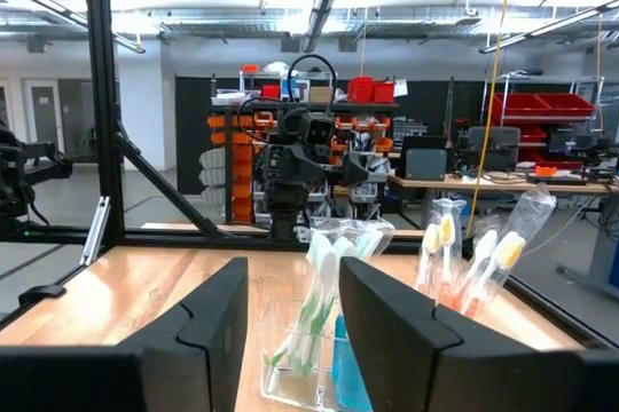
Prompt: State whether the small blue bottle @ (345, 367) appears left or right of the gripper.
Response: Right

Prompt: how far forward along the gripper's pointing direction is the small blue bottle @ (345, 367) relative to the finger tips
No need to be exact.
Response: 16 cm

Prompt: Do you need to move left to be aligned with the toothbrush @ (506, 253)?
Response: No

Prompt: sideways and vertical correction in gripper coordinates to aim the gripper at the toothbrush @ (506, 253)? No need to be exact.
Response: 20 cm to the right; 9 cm down

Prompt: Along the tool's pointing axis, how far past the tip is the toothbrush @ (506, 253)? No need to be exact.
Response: 19 cm

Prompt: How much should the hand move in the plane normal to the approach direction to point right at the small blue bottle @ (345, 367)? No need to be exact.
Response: 7 cm to the right; 20 cm down

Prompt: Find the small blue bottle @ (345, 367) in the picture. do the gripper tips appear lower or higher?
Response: Higher

